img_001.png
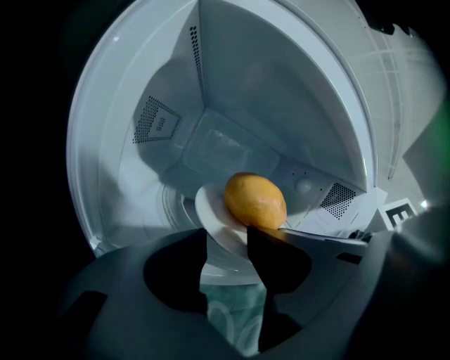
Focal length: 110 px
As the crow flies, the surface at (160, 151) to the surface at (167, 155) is 28 millimeters.
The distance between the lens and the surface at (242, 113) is 201 millimeters.
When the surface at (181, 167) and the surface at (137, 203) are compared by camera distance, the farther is the surface at (181, 167).
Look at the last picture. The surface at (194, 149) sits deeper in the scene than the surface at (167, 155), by 87 millimeters.
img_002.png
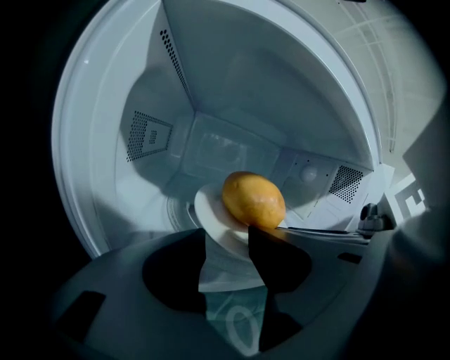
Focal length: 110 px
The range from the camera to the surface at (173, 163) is 239 millimeters.
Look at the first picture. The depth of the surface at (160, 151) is 172 millimeters.
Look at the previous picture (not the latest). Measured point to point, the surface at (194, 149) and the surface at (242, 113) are 158 millimeters apart.
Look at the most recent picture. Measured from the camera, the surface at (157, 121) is 125 millimeters away.
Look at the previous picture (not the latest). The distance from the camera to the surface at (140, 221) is 88 millimeters.
